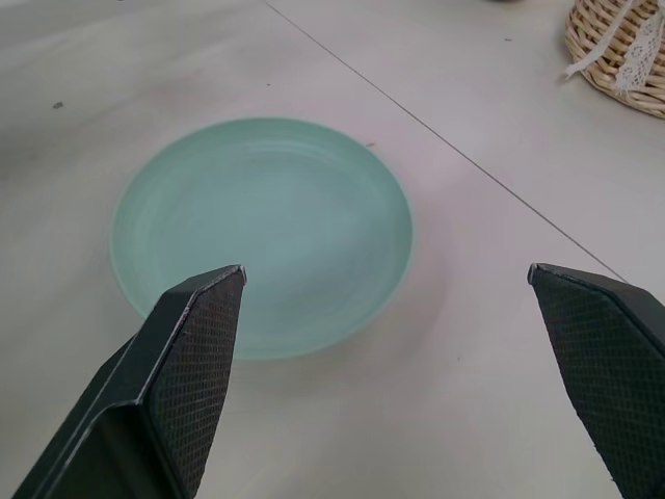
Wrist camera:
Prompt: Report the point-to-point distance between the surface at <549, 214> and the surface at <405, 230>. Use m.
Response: 0.132 m

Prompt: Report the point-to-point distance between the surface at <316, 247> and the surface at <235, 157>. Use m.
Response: 0.100 m

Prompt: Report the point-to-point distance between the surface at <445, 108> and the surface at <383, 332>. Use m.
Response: 0.243 m

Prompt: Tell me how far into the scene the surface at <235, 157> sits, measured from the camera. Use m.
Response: 0.317 m

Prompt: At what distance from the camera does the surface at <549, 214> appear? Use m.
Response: 0.331 m

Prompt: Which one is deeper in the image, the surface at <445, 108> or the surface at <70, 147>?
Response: the surface at <445, 108>

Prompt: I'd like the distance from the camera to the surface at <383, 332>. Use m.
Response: 0.253 m

